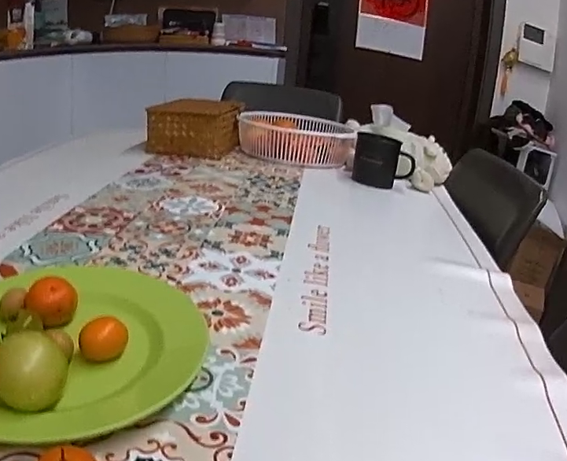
What's the front-to-back distance from the large green apple at [28, 370] to the green plate at [162, 338], relative to the camera? Reply in plain English. -> By about 9.8 cm.
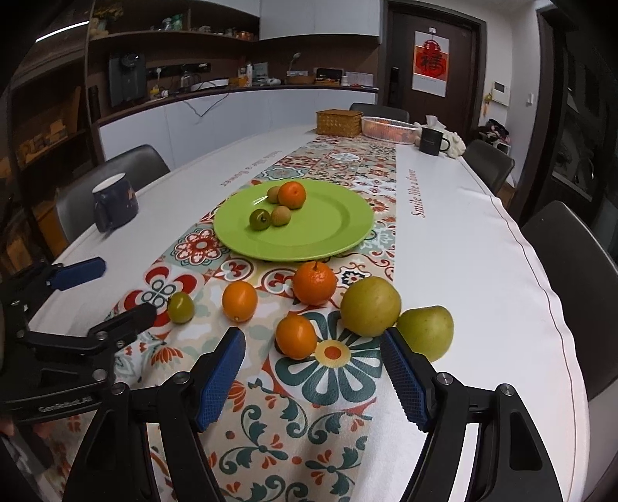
What's the front-to-back distance from the spot at [412, 357] to the dark blue mug at [115, 207], relative to the camera? Reply in plain English. -> By about 21.9 cm.
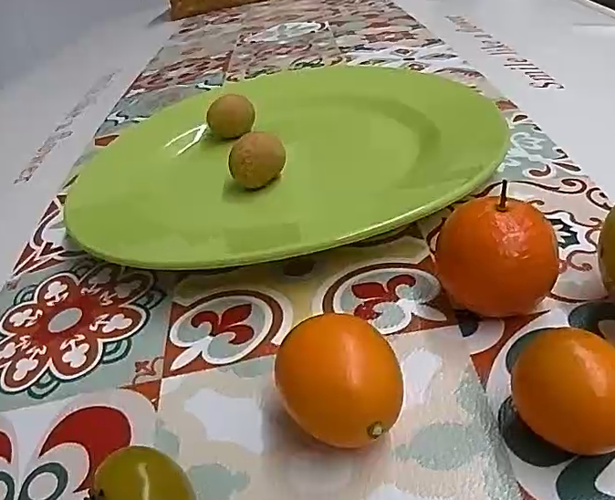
What's the front-to-back distance from the stemmed mandarin at [497, 256] to the green plate at [388, 147], relative to the camera? Reply in plain English. -> By about 12.2 cm.
